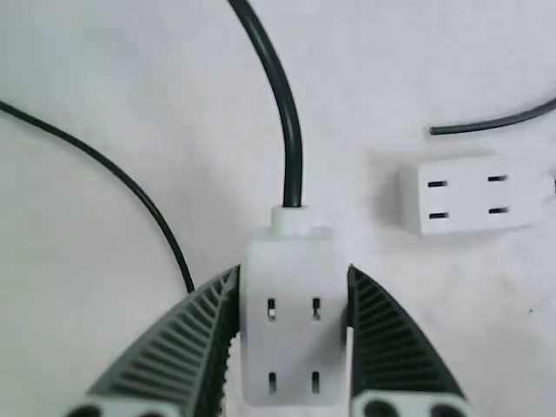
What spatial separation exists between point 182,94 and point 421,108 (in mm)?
100

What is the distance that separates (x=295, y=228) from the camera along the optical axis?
0.372 feet

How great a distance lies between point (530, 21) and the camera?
157mm

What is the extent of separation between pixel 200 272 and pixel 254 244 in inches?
2.83

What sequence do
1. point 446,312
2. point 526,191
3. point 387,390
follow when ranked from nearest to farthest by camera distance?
point 387,390 < point 526,191 < point 446,312

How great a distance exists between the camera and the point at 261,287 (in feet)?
0.356

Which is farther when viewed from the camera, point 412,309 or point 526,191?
point 412,309

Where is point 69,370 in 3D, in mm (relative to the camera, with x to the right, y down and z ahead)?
(-96, 75, 182)

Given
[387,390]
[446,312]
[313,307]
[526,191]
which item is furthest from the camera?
[446,312]

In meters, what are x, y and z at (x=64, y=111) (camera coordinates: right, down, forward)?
(-0.092, -0.042, 0.170)

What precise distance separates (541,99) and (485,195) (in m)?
0.052

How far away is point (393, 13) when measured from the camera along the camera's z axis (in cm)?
15.9

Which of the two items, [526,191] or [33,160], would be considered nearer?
[526,191]

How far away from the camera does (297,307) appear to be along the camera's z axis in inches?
4.27

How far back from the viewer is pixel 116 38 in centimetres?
16.6

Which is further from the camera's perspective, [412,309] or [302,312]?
[412,309]

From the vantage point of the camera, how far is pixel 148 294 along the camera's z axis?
0.176m

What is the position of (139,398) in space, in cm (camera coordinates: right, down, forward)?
(-2.8, 3.8, 7.8)

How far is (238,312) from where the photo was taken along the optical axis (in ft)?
0.388

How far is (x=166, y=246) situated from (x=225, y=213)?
3.0 cm

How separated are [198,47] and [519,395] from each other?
20.4 cm

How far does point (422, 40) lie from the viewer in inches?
6.28

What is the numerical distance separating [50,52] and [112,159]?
52 mm
